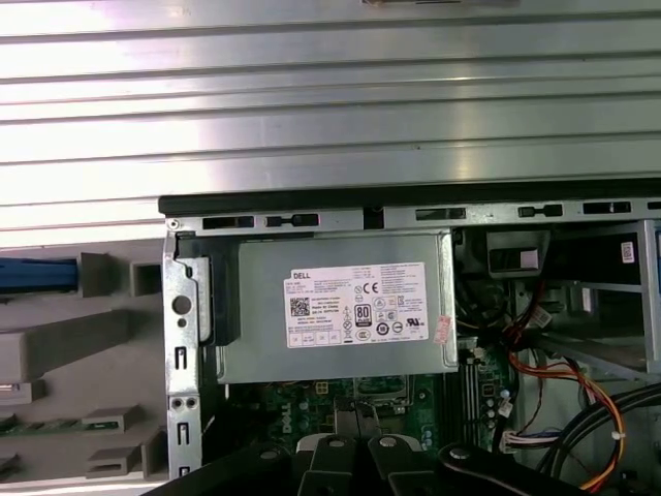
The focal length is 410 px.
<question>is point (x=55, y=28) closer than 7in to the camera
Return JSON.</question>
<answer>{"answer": false}</answer>
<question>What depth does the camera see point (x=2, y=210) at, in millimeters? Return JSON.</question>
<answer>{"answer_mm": 377}</answer>
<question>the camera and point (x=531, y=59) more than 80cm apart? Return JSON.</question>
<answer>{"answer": false}</answer>
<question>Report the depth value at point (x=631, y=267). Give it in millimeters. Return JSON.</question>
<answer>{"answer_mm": 238}</answer>
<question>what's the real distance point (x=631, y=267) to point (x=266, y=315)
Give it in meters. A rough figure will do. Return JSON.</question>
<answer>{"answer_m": 0.21}</answer>
